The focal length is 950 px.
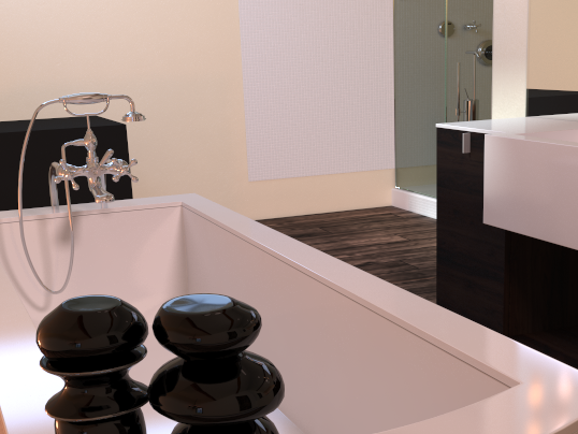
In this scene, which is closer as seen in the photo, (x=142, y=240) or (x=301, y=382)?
(x=301, y=382)

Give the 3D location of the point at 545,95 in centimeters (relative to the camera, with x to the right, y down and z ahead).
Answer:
(86, -41, 326)

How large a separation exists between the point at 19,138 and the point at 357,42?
8.52 feet

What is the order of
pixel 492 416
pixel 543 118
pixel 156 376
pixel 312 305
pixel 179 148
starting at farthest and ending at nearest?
pixel 179 148 → pixel 543 118 → pixel 312 305 → pixel 492 416 → pixel 156 376

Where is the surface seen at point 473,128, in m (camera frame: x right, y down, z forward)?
(0.58, -0.28, 3.02)

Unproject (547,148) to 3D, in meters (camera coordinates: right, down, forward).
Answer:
(0.68, -0.18, 2.55)

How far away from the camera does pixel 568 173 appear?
2475 millimetres

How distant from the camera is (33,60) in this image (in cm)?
561

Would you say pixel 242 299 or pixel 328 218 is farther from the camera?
pixel 328 218

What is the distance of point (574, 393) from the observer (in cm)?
129

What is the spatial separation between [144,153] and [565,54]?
3330mm

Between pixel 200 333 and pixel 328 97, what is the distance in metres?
5.42

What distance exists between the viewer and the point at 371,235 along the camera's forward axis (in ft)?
18.5

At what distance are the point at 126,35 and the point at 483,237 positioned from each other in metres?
3.39

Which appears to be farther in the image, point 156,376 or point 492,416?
point 492,416

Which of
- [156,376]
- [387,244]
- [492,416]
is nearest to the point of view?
[156,376]

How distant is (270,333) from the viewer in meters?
2.33

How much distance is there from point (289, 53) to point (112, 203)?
3342 mm

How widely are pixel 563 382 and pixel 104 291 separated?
1875 mm

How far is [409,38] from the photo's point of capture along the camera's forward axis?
20.4ft

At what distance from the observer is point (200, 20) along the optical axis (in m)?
5.94

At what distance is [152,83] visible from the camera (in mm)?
5885

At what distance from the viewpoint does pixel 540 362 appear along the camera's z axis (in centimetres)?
142
